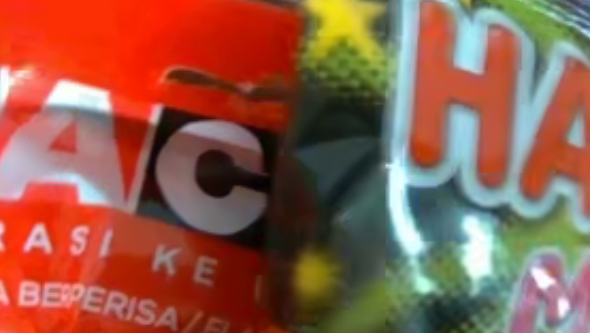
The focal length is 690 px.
What's the depth of pixel 64,37 in this frame? As far as I can tell, pixel 64,37 is 3.2 inches from the camera.
What's the camera depth reading for pixel 56,304? Pixel 56,304 appears at a camera distance of 3.2 inches.
How far away from the viewer does pixel 199,293 sit? The distance between the lens and pixel 199,293 is 3.3 inches.
